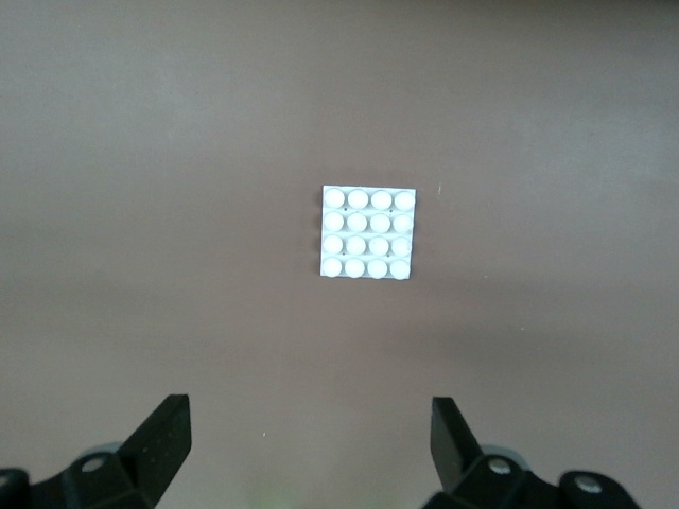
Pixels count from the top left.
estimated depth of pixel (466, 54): 533 millimetres
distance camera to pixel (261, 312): 600 millimetres
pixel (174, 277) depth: 588 millimetres
